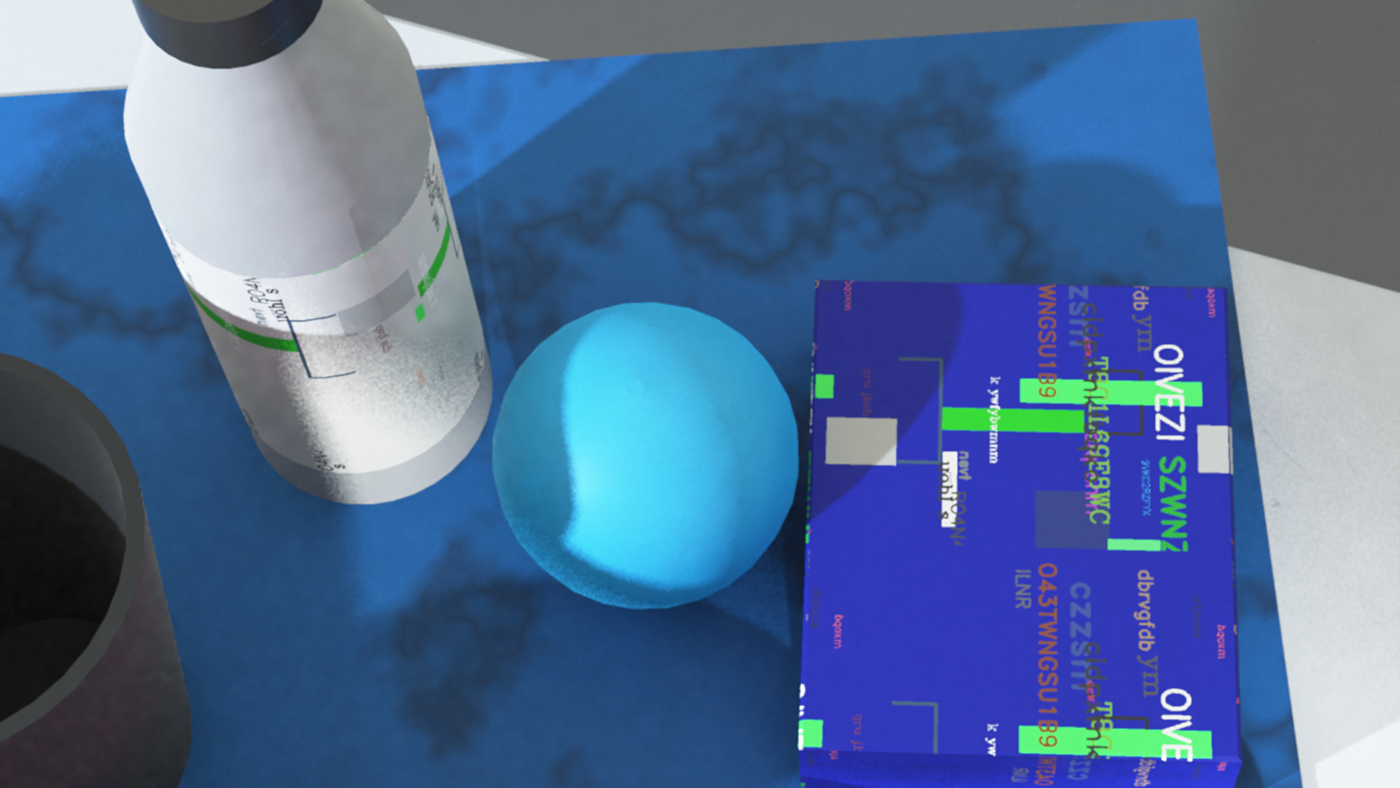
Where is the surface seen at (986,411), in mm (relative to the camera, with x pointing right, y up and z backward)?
(53, -3, -558)

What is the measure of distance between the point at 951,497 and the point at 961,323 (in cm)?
3.6

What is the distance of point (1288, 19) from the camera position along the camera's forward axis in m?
1.60

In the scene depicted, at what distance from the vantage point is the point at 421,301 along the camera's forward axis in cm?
53.0

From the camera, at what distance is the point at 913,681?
535 millimetres

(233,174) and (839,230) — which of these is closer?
(233,174)

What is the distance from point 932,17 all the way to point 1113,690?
1.11 metres

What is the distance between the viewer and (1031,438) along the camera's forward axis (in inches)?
21.84

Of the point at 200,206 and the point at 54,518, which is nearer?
the point at 200,206

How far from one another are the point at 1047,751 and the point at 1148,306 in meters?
0.09

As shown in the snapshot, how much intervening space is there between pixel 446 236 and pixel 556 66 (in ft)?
0.34

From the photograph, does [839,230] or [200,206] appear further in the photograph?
[839,230]

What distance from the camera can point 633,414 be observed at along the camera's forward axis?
52.8 centimetres

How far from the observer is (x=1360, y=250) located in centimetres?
153.8

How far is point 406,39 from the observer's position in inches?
24.95

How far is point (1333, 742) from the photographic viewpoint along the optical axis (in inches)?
21.90

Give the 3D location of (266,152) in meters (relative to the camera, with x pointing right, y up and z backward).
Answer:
(-0.069, 0.038, -0.476)
